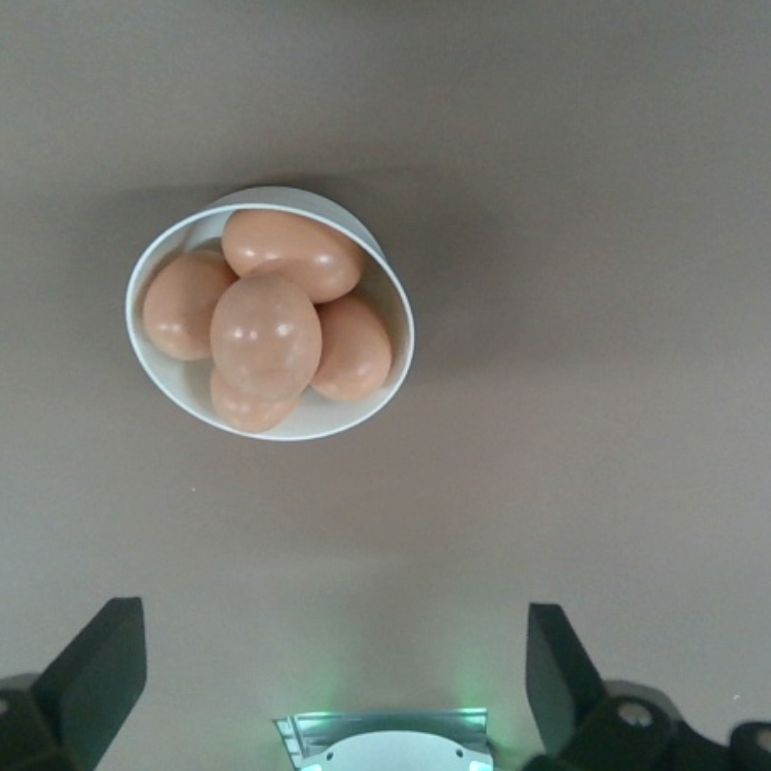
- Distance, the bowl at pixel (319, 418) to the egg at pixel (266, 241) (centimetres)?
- 9.3 centimetres
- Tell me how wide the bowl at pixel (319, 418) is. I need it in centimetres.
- 11.6 centimetres
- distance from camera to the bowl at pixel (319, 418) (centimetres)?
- 31.1 centimetres
